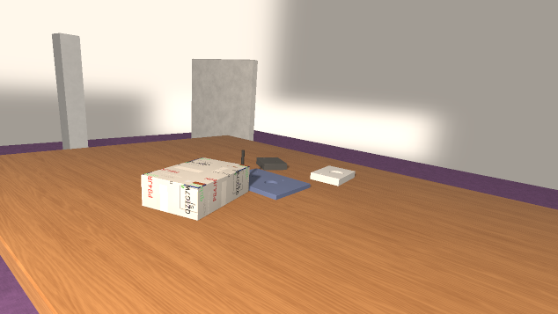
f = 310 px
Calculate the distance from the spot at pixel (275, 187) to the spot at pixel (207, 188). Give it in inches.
6.8 inches
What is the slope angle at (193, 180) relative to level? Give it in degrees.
0 deg
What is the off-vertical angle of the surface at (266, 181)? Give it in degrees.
85 deg
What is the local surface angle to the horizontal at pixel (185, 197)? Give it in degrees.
90 deg
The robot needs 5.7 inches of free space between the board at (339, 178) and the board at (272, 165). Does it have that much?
no
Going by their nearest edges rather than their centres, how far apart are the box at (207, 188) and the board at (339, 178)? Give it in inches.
6.9 inches
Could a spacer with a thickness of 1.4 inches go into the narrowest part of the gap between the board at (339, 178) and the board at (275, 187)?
yes
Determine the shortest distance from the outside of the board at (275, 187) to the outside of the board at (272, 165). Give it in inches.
0.9 inches
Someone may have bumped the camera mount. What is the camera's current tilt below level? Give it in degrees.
12 deg
